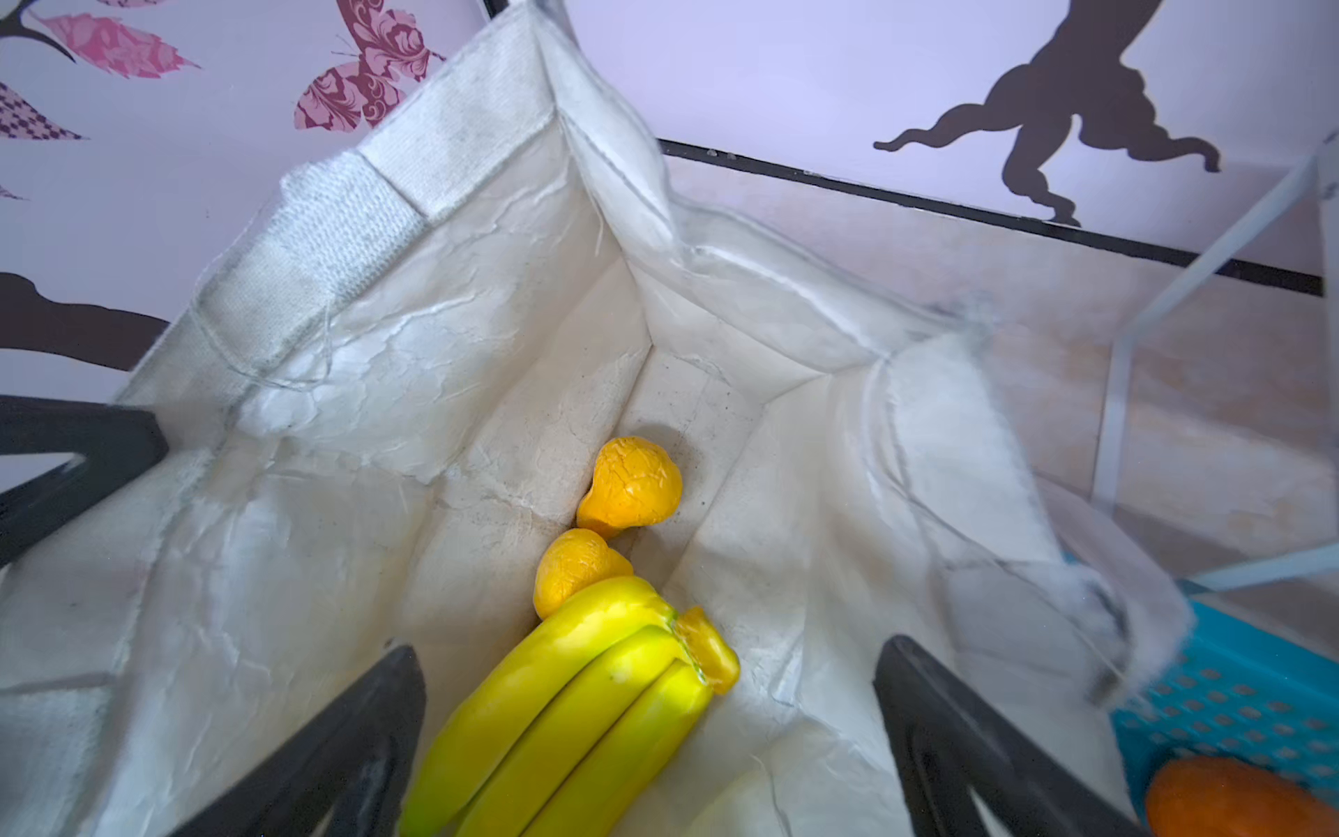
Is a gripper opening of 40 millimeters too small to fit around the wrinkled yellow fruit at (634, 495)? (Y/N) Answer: Y
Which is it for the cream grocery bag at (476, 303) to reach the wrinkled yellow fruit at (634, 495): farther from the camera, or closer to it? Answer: farther
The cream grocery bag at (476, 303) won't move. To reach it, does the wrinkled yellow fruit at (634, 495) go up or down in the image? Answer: up
